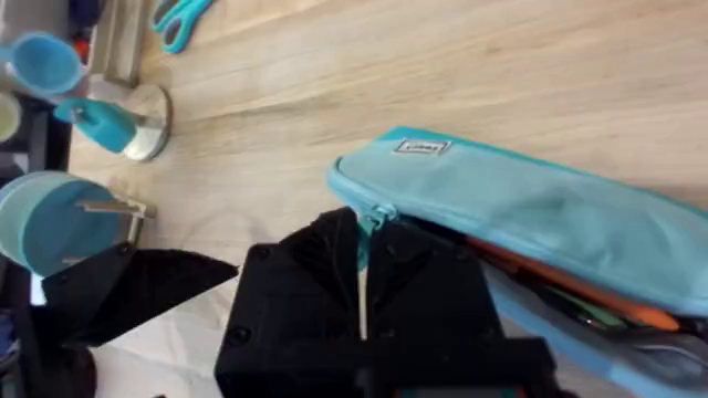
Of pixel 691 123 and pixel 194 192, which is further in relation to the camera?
pixel 194 192

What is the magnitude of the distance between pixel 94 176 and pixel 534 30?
1.912ft

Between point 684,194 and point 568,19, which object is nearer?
point 684,194

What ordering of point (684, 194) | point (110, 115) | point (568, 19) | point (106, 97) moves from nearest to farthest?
point (684, 194)
point (568, 19)
point (110, 115)
point (106, 97)

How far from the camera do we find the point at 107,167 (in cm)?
55.8

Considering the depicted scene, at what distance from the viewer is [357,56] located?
0.359 meters

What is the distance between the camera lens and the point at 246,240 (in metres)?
0.408

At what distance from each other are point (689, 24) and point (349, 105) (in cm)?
23.8

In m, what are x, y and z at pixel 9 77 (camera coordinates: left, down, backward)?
(0.334, -0.110, -0.386)

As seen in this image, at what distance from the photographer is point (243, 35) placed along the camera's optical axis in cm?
44.0

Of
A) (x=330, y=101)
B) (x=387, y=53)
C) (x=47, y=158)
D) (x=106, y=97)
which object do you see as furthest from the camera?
(x=47, y=158)

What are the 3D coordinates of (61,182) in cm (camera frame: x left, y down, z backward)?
(31.7, -1.1, -43.1)

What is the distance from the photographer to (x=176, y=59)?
1.643ft

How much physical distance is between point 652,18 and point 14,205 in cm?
57.2

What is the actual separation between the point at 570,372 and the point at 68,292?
0.993 ft

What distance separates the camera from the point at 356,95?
0.356 m

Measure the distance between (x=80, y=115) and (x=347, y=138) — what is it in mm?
289

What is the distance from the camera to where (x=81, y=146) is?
0.599 meters

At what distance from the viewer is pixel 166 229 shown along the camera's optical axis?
1.564 feet

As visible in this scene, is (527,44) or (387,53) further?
(387,53)

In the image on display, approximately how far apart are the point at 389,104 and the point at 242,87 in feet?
0.597

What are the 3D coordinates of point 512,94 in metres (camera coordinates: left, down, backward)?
(-0.109, -0.070, -0.287)

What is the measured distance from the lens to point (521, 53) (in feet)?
0.941
